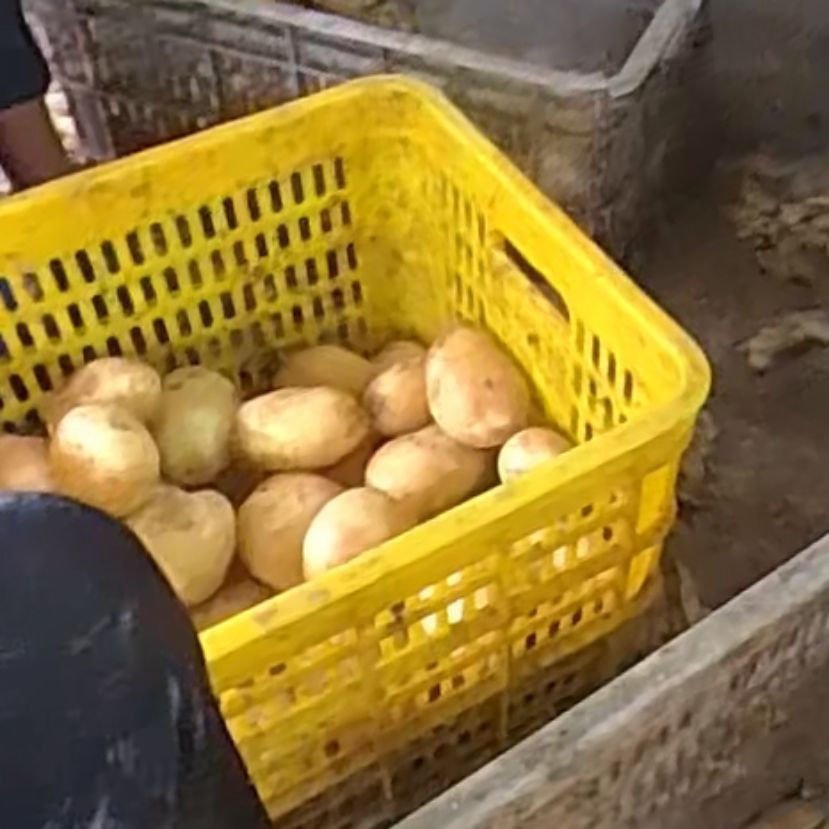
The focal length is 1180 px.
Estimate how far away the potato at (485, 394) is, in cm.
79.1
